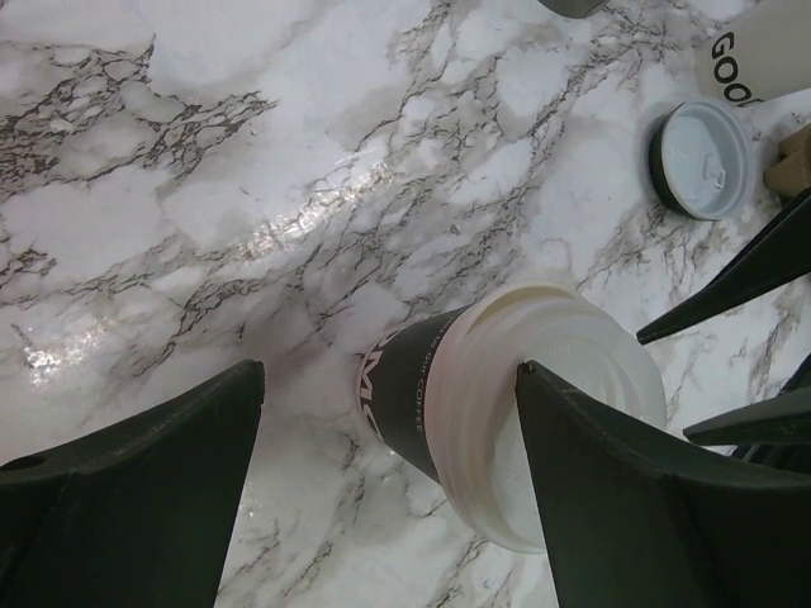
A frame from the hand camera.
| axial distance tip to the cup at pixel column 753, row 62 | 295 millimeters |
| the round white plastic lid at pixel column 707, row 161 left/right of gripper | right |
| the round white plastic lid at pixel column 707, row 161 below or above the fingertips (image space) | above |
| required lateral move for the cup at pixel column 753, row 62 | right |
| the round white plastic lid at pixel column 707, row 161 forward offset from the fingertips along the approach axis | 255 millimeters |
